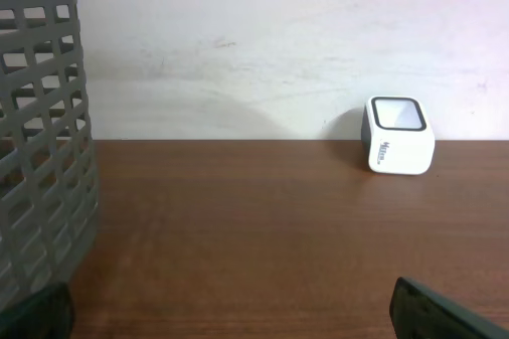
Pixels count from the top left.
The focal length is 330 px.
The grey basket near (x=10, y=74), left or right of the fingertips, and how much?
0.14 m left
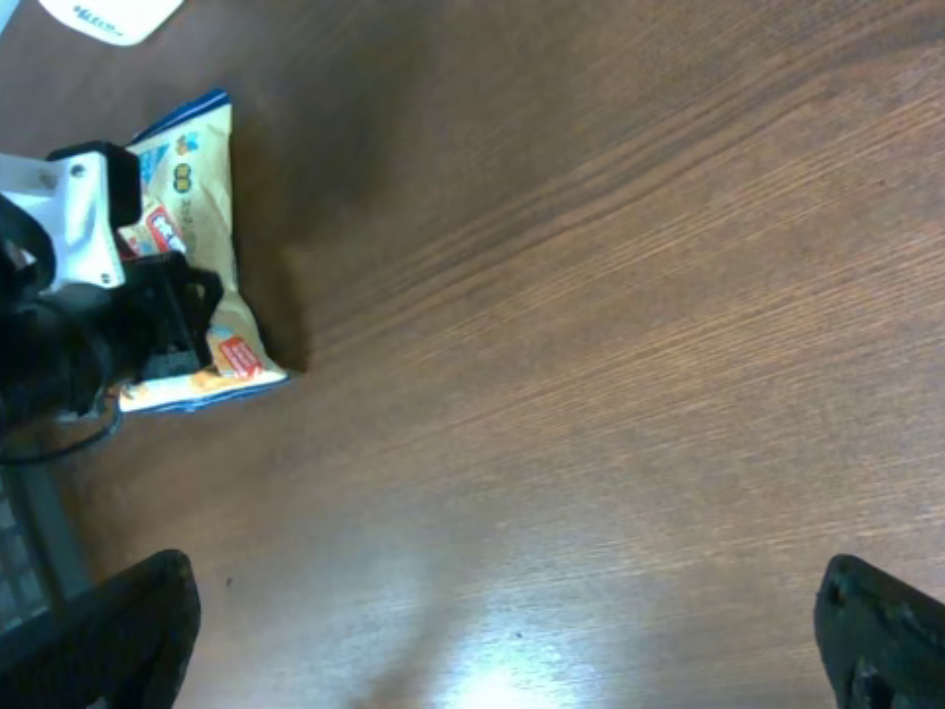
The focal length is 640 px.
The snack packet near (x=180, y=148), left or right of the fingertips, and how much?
0.22 m left
